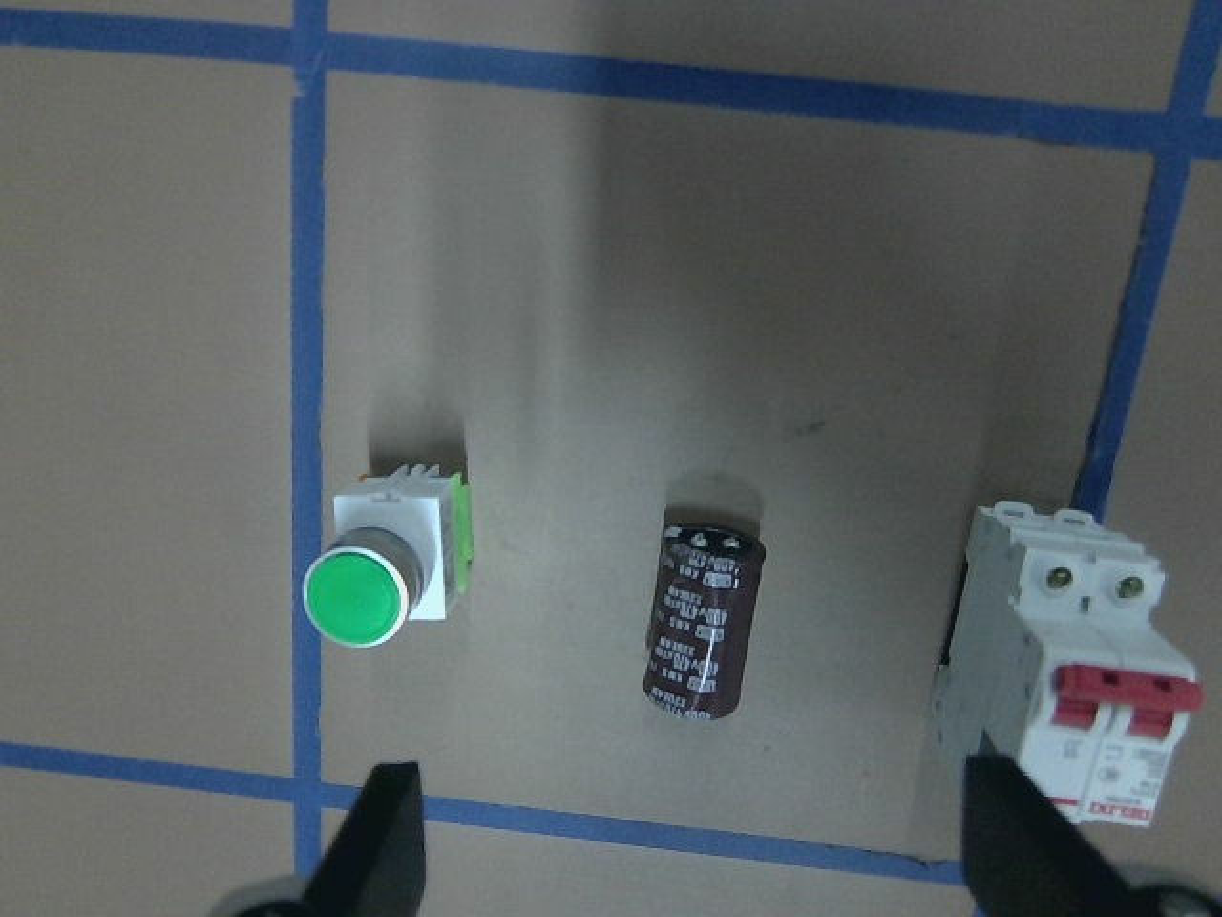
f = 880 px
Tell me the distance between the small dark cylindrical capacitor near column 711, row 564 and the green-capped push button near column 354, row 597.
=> roughly 0.097 m
